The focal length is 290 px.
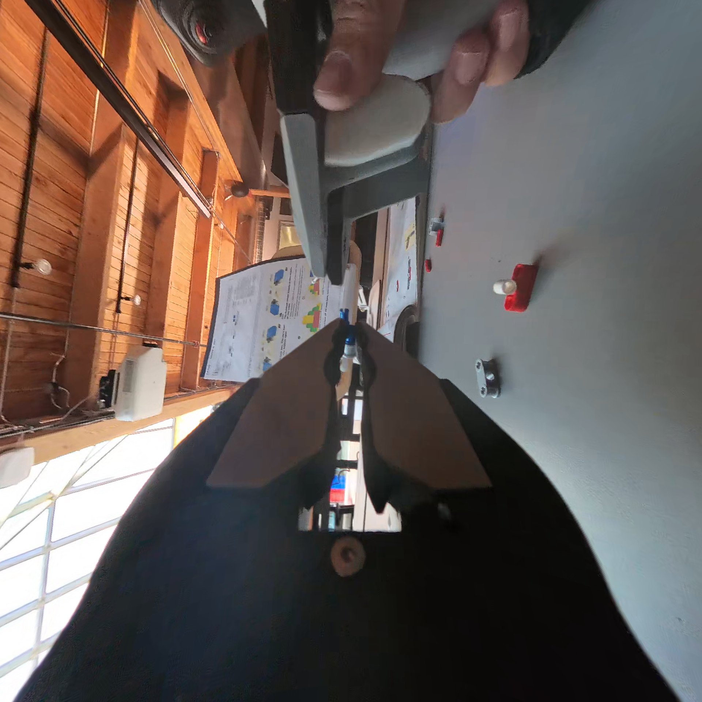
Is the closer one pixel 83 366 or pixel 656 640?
pixel 656 640

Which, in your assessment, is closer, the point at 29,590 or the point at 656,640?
the point at 656,640

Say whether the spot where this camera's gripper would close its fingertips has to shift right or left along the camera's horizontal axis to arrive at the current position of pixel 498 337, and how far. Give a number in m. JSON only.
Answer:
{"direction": "right", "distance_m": 0.085}

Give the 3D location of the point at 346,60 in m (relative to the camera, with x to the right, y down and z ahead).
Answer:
(-0.002, -0.108, 0.109)

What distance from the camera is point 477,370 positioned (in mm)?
175

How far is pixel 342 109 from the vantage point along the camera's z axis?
120mm

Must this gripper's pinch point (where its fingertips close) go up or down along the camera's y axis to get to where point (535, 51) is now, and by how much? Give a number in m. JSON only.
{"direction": "up", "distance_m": 0.117}

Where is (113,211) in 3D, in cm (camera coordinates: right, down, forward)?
(-253.6, -149.3, 314.5)

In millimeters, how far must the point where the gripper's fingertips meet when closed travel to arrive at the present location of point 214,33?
179

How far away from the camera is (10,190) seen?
238.5 cm

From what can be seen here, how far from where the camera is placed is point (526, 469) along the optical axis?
0.068 meters

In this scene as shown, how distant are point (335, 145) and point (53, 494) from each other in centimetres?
580.2

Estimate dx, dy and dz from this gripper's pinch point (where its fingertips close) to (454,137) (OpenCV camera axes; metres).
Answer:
(0.095, -0.180, 0.116)

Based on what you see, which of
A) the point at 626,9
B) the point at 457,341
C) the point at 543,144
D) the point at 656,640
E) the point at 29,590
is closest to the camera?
the point at 656,640

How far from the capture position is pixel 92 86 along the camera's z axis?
3.013 m

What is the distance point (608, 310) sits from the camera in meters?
0.104

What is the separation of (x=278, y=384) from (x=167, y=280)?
519.8 cm

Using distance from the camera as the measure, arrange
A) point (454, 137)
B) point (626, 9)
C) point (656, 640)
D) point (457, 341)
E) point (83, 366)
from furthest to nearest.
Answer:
point (83, 366), point (454, 137), point (457, 341), point (626, 9), point (656, 640)

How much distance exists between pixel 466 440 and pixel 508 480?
0.012m

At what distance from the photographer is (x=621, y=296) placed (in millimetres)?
100

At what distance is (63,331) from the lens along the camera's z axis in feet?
9.920

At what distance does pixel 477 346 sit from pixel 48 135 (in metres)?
4.198

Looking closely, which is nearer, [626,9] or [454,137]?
[626,9]

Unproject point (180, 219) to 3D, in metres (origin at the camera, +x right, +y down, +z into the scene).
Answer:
(-2.795, -2.152, 4.836)

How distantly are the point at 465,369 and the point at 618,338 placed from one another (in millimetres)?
110

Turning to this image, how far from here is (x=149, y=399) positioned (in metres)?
3.114

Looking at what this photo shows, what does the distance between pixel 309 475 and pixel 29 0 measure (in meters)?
3.785
